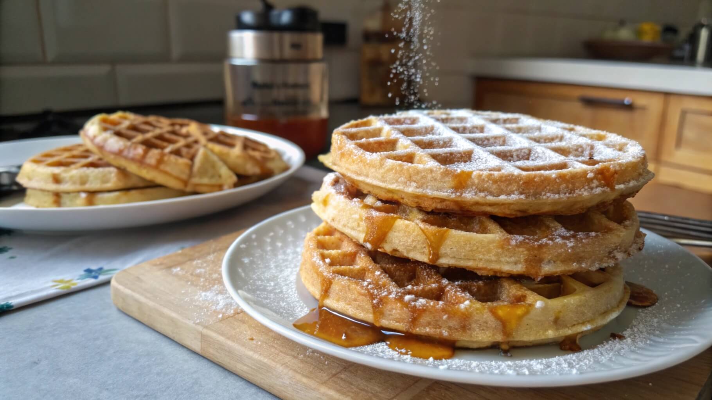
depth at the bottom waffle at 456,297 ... 34.2 centimeters
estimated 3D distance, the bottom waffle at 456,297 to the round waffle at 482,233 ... 3.7 centimeters
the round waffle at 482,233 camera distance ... 35.4 centimeters
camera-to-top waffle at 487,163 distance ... 37.6 centimeters
